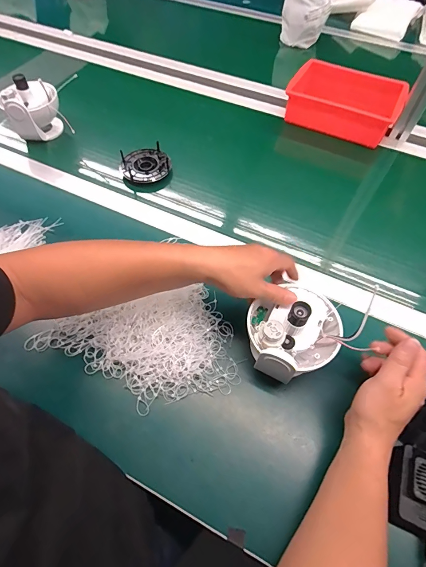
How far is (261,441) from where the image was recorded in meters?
0.40

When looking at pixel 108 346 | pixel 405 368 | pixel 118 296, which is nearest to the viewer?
pixel 405 368

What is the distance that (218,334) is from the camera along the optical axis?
46.0cm

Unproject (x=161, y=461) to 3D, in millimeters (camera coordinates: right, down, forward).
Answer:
(-62, 217, 384)

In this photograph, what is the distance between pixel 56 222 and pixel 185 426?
42.5 cm

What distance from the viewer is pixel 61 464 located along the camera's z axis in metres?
0.31

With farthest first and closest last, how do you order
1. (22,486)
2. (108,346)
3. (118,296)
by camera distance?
1. (108,346)
2. (118,296)
3. (22,486)

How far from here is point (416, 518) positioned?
1.070 ft

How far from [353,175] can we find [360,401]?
0.62 m

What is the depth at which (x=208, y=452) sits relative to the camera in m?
0.39

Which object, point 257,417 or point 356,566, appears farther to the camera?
point 257,417

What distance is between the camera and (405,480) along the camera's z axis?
344 millimetres

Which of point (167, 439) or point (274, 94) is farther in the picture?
point (274, 94)

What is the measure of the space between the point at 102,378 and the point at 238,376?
0.18 meters

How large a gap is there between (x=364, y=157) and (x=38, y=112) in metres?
0.72

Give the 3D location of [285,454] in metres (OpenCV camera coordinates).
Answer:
(0.089, 0.210, 0.386)

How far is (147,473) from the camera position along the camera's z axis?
377 mm

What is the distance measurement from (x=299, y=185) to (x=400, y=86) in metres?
0.30

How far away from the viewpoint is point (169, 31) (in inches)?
49.44

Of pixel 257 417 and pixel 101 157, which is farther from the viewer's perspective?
pixel 101 157

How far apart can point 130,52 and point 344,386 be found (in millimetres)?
1027

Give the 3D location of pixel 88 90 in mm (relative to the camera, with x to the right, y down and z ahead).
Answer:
(-312, -487, 792)

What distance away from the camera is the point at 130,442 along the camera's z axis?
39.3 cm
